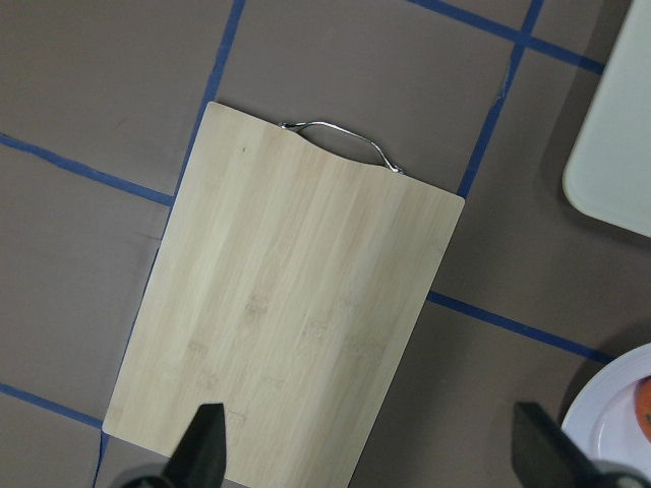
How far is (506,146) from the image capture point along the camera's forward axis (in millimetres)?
417

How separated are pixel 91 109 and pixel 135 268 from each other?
152mm

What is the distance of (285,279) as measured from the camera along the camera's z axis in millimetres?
436

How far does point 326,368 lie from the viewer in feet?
1.47

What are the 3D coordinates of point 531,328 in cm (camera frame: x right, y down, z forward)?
(18.8, 8.0, 43.8)

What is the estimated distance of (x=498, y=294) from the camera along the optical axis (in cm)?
43.5

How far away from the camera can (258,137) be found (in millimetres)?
421

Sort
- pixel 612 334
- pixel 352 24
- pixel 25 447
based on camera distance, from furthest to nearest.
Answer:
pixel 25 447
pixel 612 334
pixel 352 24

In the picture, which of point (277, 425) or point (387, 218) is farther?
point (277, 425)

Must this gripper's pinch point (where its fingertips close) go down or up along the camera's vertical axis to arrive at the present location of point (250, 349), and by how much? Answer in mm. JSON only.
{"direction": "down", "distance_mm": 42}

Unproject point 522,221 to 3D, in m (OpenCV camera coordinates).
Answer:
(0.174, -0.020, 0.425)

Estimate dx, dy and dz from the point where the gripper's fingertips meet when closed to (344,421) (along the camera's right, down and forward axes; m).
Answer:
(0.002, 0.114, 0.293)

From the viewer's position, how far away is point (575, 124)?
411mm

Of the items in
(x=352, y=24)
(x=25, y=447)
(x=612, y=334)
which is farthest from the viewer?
(x=25, y=447)

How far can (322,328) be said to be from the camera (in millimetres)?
442

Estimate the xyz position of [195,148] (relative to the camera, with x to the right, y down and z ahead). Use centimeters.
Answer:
(-12.1, -8.5, 42.5)

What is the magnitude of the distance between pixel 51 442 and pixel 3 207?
24.1 centimetres

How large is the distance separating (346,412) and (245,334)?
0.401 ft

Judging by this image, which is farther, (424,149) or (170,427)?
(170,427)

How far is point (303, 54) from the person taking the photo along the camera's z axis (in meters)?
0.41

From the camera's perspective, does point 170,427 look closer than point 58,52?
No

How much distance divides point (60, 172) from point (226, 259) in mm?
175

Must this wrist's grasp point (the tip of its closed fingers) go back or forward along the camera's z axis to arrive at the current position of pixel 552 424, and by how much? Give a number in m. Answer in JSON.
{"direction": "back", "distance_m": 0.030}

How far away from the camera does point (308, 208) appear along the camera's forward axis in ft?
1.40

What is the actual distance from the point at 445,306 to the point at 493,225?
8.7 cm

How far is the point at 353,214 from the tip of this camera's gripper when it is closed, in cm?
27.9

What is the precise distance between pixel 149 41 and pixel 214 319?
25.9cm
